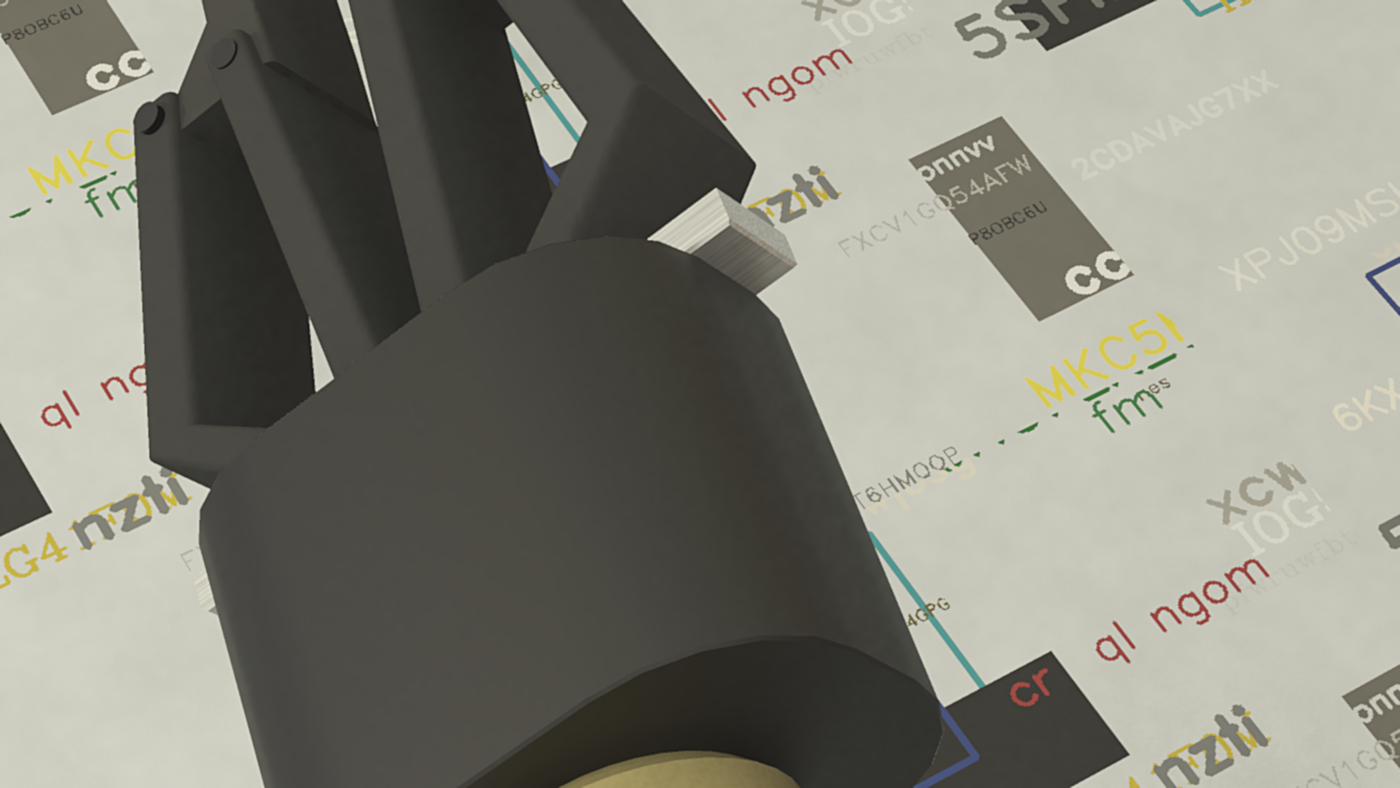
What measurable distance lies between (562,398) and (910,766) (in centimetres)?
6.1

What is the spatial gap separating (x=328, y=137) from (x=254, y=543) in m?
0.078

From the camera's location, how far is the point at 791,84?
1.585m

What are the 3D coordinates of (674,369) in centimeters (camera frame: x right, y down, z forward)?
(-0.3, -0.3, 38.5)

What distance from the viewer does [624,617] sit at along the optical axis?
1.191 feet

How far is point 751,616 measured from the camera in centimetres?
36.3

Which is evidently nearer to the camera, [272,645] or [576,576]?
[576,576]

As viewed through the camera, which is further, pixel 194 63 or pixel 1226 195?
pixel 1226 195

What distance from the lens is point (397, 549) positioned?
385mm

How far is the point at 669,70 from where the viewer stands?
1.428ft

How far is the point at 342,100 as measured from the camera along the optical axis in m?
0.466

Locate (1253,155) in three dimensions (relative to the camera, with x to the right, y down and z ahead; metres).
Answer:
(0.261, -0.113, 1.565)

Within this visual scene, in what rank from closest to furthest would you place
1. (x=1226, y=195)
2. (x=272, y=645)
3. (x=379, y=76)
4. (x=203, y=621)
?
(x=272, y=645) → (x=379, y=76) → (x=203, y=621) → (x=1226, y=195)

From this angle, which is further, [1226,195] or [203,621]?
[1226,195]

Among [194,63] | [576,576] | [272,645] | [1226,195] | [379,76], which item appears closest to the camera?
[576,576]

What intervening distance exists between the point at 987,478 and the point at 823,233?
15.2 cm

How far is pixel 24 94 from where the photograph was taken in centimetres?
157.4

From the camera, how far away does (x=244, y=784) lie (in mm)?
1366

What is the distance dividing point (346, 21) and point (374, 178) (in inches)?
45.67

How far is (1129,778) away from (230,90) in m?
0.974

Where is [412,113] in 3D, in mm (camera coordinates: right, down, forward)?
(-37, -36, 430)

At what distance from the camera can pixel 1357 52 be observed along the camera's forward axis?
1603 millimetres

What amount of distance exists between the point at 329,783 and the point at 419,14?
0.116 m
